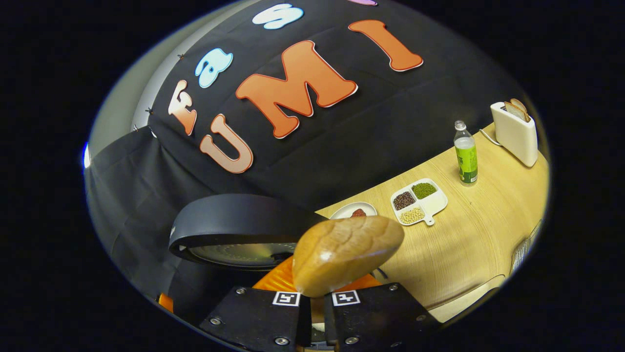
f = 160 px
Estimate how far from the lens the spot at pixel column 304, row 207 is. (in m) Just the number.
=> 0.751
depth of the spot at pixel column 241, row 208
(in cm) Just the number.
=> 9.6
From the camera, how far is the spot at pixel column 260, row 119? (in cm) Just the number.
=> 51.3
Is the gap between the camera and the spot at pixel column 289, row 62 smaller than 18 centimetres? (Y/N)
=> N.
